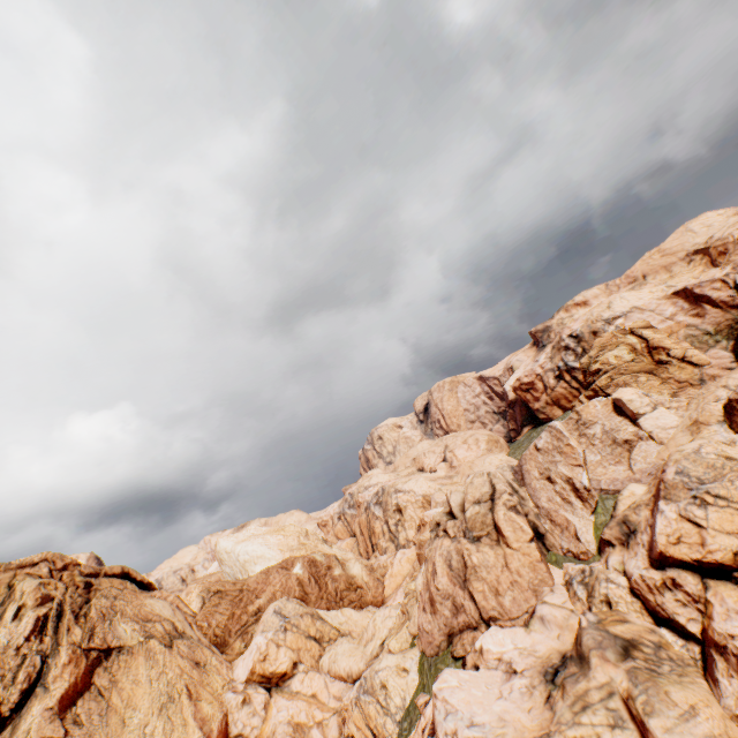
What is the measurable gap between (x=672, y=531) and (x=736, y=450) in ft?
18.8

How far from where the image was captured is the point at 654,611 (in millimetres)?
17562

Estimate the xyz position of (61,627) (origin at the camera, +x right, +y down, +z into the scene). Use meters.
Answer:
(-25.91, 21.83, 31.11)

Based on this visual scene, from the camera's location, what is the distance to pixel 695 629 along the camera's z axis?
15984 mm

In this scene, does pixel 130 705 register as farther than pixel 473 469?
No

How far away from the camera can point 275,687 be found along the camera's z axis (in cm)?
3578

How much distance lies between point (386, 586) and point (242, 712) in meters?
27.3

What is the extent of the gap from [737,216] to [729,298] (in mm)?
63809

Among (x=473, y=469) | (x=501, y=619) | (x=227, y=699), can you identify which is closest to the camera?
(x=501, y=619)

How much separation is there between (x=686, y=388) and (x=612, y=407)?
4.81 metres

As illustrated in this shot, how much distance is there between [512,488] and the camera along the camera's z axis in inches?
1118

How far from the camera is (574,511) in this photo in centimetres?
2470

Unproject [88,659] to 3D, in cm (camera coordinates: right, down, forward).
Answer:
(-2342, 2419, 3078)

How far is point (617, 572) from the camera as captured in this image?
19.8 m

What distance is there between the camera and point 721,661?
14.6 metres

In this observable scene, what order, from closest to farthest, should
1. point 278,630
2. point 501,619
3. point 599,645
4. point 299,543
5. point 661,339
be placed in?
point 599,645 → point 501,619 → point 661,339 → point 278,630 → point 299,543

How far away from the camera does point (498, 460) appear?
7306 centimetres

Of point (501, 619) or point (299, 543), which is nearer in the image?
point (501, 619)

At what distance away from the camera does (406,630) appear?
3158 centimetres

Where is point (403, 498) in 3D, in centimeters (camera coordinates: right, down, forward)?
(675, 2573, 7319)

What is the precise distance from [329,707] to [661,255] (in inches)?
3795

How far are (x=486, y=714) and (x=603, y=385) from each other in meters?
23.0

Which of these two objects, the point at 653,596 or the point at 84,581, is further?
the point at 84,581
